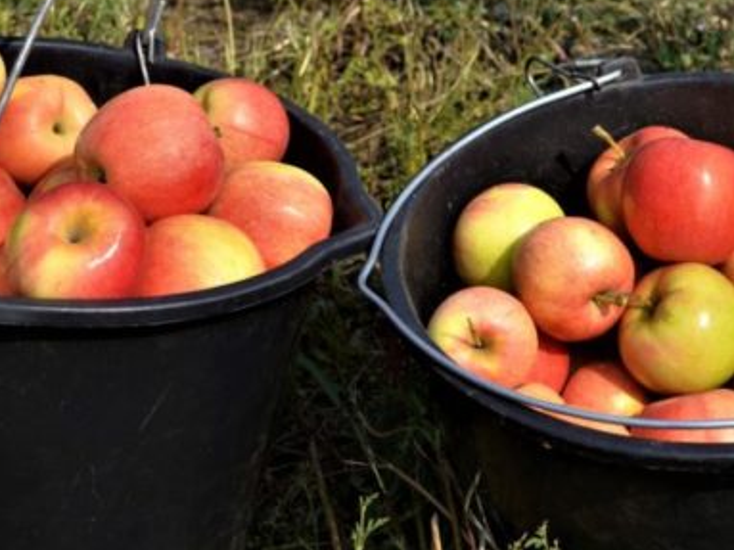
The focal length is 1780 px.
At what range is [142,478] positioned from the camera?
8.42ft

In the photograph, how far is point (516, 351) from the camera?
2719 millimetres

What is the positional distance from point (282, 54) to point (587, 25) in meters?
0.73

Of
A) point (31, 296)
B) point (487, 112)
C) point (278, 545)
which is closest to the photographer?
point (31, 296)

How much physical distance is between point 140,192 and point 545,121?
747mm

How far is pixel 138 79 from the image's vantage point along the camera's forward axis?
306cm

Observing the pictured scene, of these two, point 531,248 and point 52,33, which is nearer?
point 531,248

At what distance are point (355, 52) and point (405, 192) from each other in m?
1.40

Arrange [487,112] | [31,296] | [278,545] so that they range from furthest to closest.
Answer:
1. [487,112]
2. [278,545]
3. [31,296]

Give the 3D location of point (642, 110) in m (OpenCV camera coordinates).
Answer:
(0.47, -0.28, 3.06)

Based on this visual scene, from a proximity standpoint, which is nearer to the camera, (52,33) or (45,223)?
(45,223)

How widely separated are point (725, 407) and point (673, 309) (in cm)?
19

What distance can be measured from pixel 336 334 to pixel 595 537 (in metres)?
1.00

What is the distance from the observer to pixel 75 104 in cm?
296

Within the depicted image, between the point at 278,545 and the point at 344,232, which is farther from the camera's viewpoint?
the point at 278,545

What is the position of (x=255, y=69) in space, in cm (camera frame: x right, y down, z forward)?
(-25, -46, 398)

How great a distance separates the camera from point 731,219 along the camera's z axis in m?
2.80

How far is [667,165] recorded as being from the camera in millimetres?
2791

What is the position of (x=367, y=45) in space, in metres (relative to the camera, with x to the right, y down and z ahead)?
(0.00, -0.53, 4.11)

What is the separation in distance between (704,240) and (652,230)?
0.09 metres

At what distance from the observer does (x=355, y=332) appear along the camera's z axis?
340 centimetres

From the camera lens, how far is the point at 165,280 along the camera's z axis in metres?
2.57

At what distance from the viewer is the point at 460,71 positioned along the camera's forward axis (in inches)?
157
